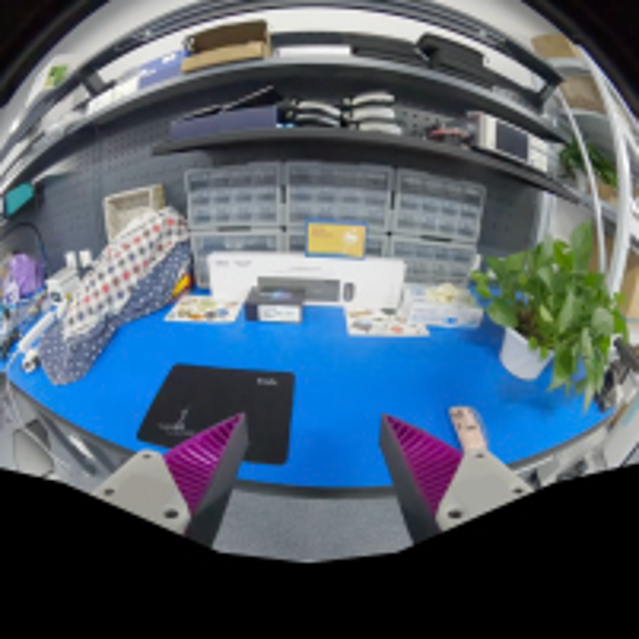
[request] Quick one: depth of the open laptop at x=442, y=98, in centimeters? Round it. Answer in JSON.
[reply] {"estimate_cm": null}
[request] What depth does the camera see the blue table mat at x=335, y=386 at, in centimeters? Round it. Answer in JSON.
[reply] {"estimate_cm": 51}
[request] camera to the point at x=255, y=430 distance pls
In centimeters, please. Round it. Answer in JSON.
[reply] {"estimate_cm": 41}
[request] From where this photo was taken, how far away is the white box at x=281, y=278, in centimeters? Round it. Answer in JSON.
[reply] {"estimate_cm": 74}
